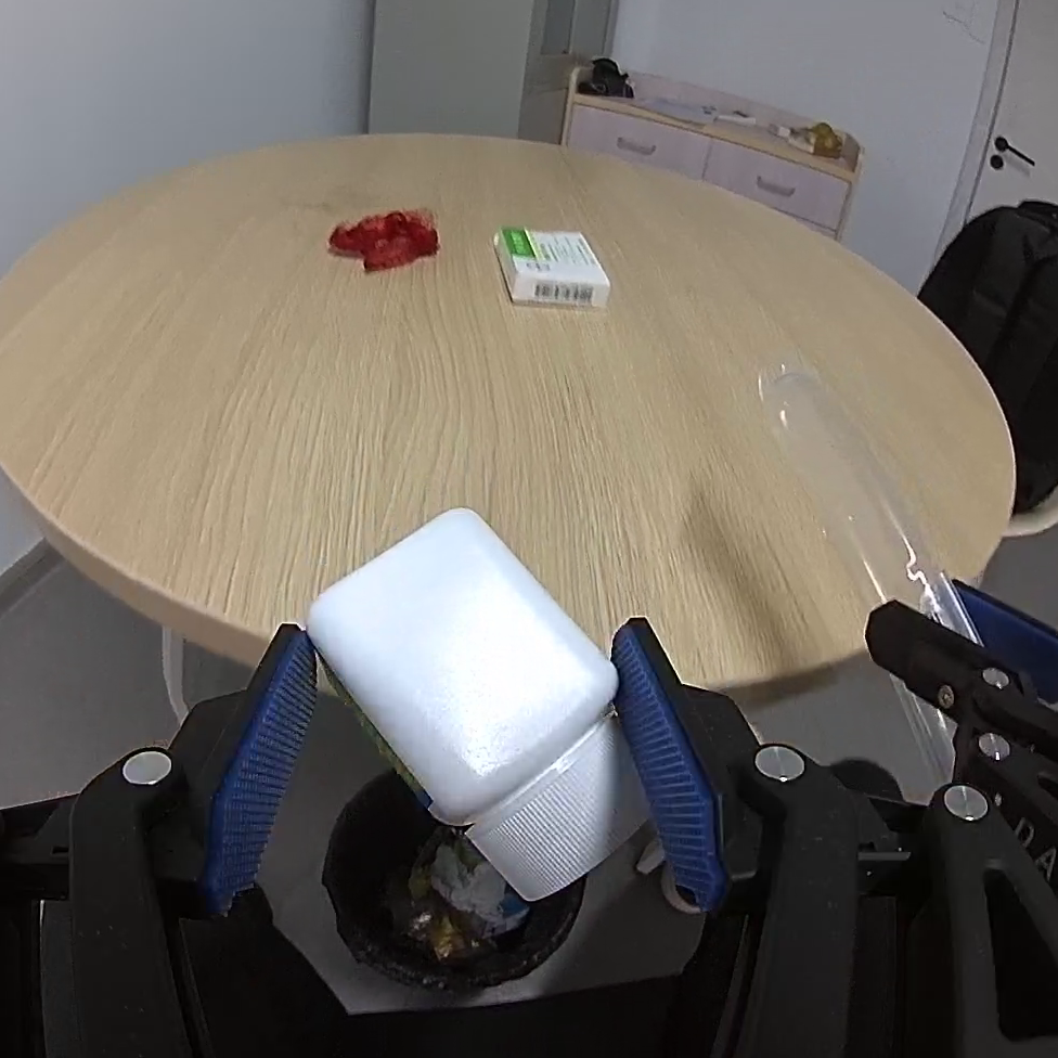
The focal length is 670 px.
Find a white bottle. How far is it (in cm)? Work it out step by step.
Position in the image: (480, 685)
Edge pixels: (405, 768), (586, 637)
Span in pixels = sqrt((586 - 405)^2 + (768 - 637)^2) = 223 px
Physical span: about 3.8 cm
Depth = focal length * physical span / span in pixels = 670 * 3.8 / 223 = 11.4 cm
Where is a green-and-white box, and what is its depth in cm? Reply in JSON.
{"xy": [547, 269], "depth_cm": 40.3}
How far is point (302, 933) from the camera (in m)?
0.708
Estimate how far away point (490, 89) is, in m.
1.280
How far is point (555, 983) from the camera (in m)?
0.679
